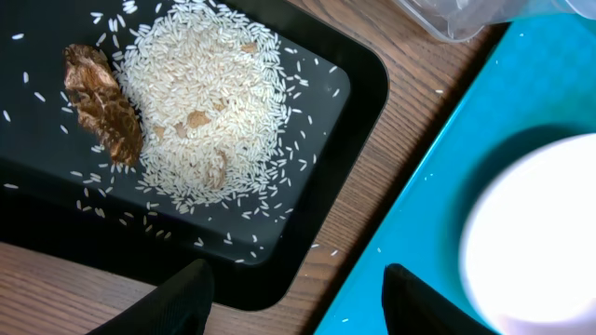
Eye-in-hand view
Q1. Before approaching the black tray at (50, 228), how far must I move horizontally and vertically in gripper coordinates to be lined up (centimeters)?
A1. Move 16 cm to the left and 5 cm down.

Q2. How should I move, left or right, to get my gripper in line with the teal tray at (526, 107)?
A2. I'd say right.

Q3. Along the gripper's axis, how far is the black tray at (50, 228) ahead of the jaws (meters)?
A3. 0.09 m from the fingertips.

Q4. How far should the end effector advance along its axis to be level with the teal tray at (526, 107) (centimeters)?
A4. I'd say 17 cm.

